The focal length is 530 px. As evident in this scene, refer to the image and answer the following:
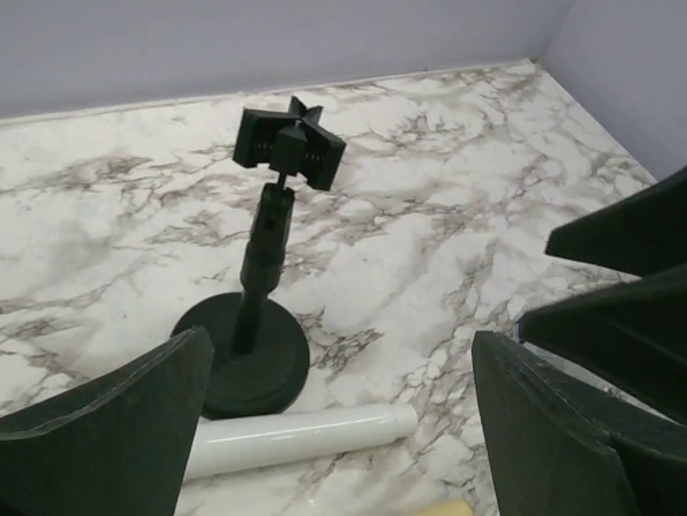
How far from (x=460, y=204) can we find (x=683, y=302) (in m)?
0.426

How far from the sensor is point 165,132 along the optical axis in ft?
1.798

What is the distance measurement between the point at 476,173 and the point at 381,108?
0.146m

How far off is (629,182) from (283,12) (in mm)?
526

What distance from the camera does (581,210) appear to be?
0.666m

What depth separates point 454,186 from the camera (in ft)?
2.046

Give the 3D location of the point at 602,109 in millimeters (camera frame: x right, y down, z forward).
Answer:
(423, -242, 847)

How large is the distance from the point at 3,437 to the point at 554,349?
0.207m

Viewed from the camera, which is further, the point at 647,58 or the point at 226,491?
the point at 647,58

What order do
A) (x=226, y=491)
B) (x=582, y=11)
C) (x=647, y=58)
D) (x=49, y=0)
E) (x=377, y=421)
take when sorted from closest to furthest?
(x=226, y=491) < (x=377, y=421) < (x=49, y=0) < (x=647, y=58) < (x=582, y=11)

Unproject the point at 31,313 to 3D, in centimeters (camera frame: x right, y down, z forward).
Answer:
(-23.1, 4.1, 39.8)

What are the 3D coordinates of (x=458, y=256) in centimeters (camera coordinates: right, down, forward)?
(12.2, -0.1, 55.5)

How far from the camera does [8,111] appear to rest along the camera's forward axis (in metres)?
0.508

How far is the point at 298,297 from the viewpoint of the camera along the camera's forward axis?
1.544 ft

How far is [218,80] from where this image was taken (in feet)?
1.979

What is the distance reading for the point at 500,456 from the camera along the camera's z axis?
118 mm

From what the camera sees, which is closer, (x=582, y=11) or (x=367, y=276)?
(x=367, y=276)

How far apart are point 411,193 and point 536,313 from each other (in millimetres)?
384

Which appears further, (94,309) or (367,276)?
(367,276)

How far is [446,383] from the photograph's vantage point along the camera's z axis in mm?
457

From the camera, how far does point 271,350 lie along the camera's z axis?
0.412m

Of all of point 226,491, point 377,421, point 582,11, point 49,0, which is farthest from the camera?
point 582,11

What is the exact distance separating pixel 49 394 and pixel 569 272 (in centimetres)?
51.6
